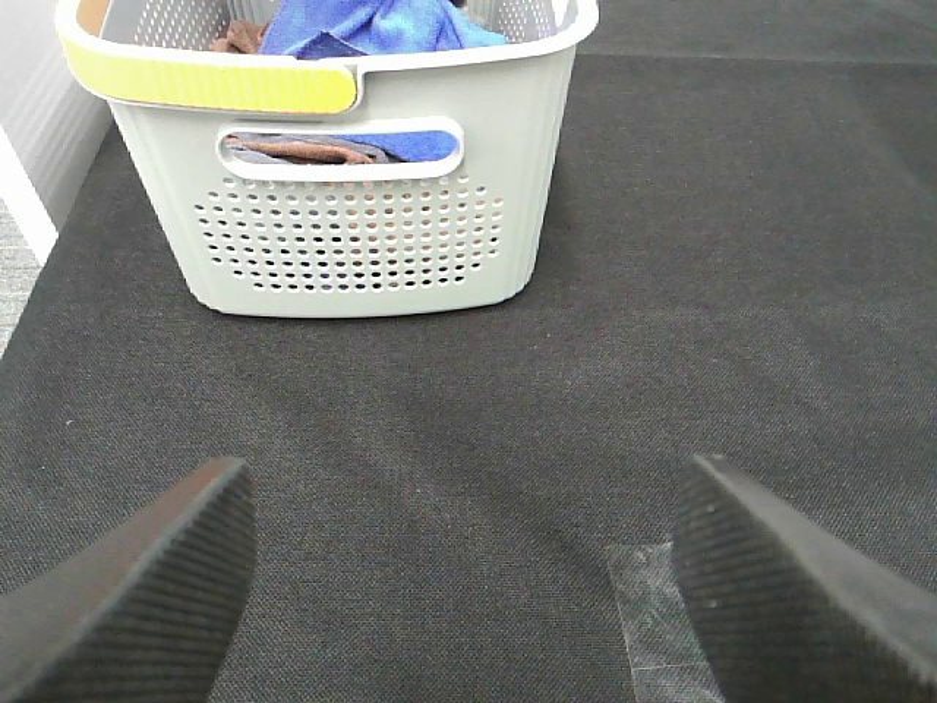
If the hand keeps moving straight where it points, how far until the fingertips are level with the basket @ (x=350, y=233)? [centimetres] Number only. 29.7
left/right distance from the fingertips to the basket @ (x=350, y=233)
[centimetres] 6.1 to the left
